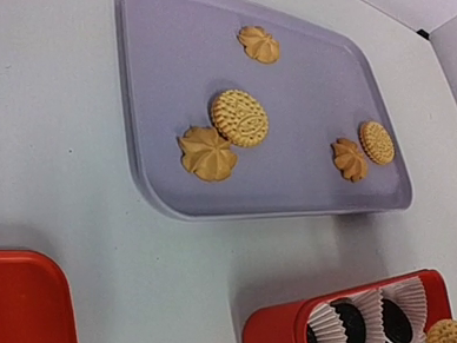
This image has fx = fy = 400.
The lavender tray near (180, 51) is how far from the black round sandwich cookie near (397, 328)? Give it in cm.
29.3 centimeters.
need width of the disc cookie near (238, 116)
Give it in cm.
4.8 centimeters.
